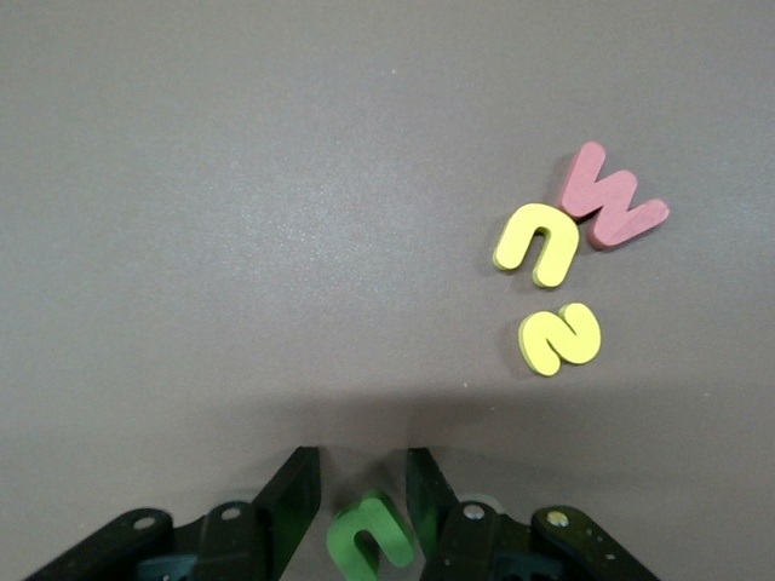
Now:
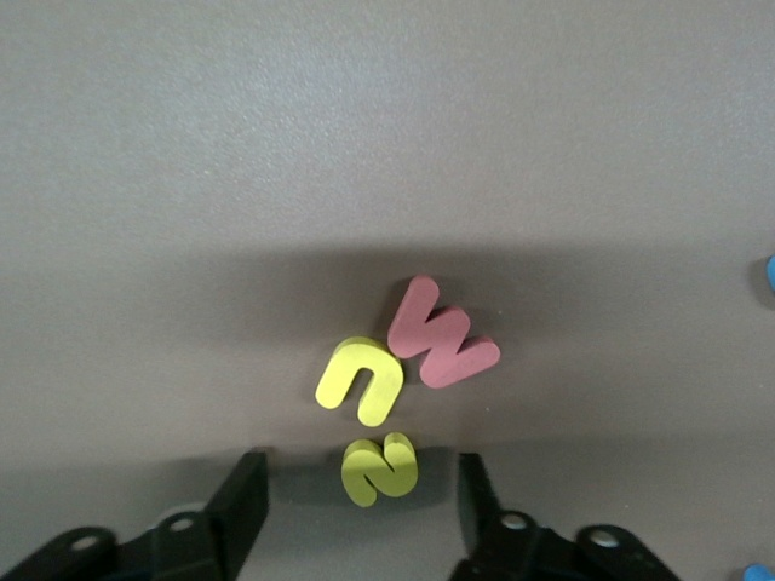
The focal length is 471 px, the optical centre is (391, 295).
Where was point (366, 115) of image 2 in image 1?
[525, 22]
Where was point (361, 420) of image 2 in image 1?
[540, 281]
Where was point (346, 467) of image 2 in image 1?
[526, 331]
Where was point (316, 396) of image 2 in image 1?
[497, 258]
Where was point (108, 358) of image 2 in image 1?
[301, 240]
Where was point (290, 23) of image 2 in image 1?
out of view
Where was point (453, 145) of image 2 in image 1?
[600, 40]
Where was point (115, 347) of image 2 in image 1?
[308, 229]
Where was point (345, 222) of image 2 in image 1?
[512, 107]
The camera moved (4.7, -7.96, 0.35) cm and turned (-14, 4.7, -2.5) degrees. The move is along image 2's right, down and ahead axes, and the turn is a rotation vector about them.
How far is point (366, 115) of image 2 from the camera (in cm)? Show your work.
In image 1: (525, 22)
Lens distortion: small
With the camera's turn undone = (525, 22) rotated by (14, -4.7, 2.5) degrees = (523, -145)
Parallax in y = -145 - 115 = -260 px
Pixels from centre = -145 - 295 = -440 px
Depth = (focal length · move down - pixels from centre · move ahead) / parallax = (471 · (-7.96) - (-440) · 0.35) / (-260) = (-3749.16 - (-154)) / (-260) = -3595.16 / (-260) = 13.8 cm
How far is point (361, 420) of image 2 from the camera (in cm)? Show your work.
In image 1: (540, 281)
Lens distortion: small
With the camera's turn undone = (540, 281) rotated by (14, -4.7, 2.5) degrees = (506, 170)
Parallax in y = 170 - 420 = -250 px
Pixels from centre = 170 - 295 = -125 px
Depth = (focal length · move down - pixels from centre · move ahead) / parallax = (471 · (-7.96) - (-125) · 0.35) / (-250) = (-3749.16 - (-43.75)) / (-250) = -3705.41 / (-250) = 14.8 cm
